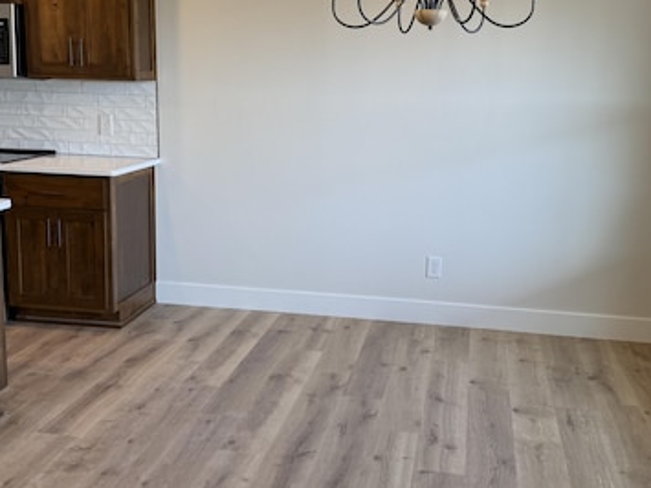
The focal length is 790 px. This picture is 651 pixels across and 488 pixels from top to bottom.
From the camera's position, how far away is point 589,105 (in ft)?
14.0

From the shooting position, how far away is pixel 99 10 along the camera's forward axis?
14.2 ft

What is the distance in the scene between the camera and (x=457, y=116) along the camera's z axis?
4.43 meters

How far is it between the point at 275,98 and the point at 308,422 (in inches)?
80.8

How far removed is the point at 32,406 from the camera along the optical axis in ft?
11.3

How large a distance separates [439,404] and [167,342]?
1.55 m

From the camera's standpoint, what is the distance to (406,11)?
4348 mm

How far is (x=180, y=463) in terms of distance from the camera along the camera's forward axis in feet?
9.80

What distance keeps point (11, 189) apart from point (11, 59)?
743 millimetres

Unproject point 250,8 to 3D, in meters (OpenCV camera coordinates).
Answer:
(-0.44, -1.37, 4.53)

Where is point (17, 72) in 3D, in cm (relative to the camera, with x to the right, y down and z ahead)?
(-175, -98, 444)

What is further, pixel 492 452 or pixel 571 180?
pixel 571 180

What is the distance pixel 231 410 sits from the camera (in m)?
3.46

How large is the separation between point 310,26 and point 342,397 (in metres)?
2.13

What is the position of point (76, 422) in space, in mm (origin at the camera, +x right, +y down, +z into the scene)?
(-1033, 738, 3290)

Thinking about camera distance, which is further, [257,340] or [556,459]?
[257,340]

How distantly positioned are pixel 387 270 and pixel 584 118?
140 cm

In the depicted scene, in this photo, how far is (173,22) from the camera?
4621mm

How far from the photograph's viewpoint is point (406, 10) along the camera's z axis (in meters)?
4.34

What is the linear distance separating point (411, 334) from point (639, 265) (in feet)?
4.33

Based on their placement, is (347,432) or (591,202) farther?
(591,202)
